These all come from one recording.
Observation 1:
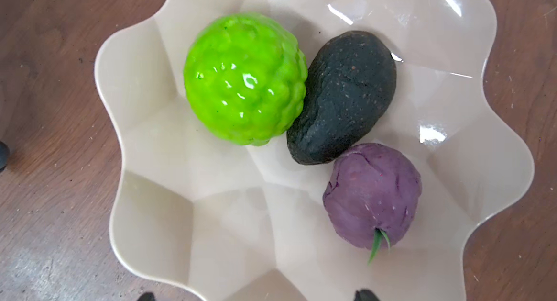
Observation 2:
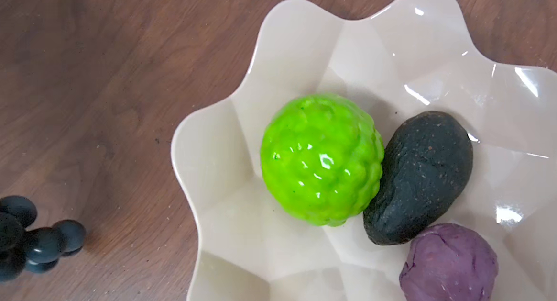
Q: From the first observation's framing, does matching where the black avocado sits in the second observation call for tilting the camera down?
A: no
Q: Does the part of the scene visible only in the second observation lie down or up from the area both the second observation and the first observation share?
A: up
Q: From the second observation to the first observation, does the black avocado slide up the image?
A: yes
